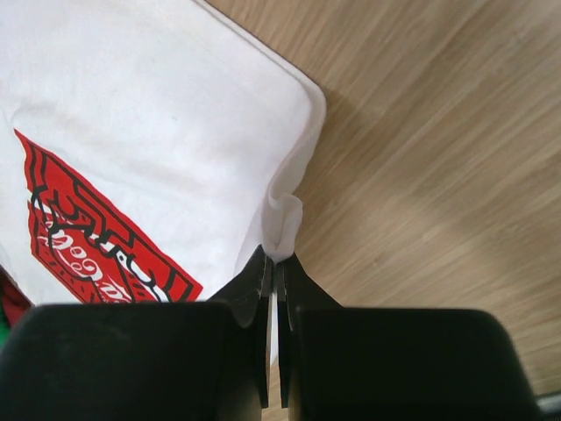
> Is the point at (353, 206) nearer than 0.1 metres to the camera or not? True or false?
false
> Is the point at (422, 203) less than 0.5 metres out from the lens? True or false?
true
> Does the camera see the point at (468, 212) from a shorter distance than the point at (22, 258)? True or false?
true
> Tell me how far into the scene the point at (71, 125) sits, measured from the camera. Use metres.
0.317 metres
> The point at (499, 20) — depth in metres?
0.138 metres
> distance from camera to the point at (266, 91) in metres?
0.203 metres
